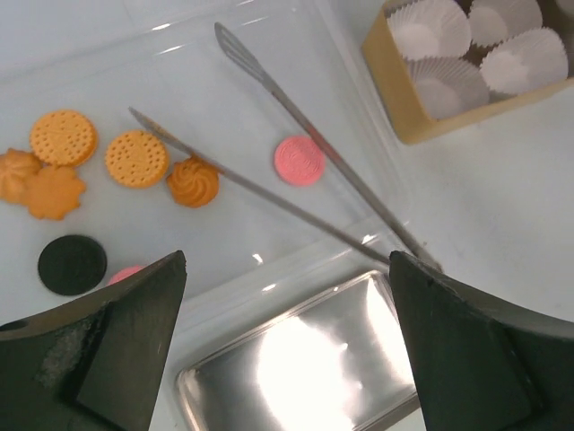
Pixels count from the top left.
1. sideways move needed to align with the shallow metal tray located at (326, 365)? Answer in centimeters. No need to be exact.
3 centimeters right
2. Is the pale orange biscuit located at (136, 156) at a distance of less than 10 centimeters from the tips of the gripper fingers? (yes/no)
no
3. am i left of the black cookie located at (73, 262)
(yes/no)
no
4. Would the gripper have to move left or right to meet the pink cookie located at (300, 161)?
right
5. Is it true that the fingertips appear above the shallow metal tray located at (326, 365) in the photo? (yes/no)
yes
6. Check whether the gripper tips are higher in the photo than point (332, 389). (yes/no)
yes
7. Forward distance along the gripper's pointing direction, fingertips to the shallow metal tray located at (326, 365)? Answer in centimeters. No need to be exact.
about 1 centimeter
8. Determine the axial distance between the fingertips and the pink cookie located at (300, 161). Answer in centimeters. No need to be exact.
about 15 centimeters
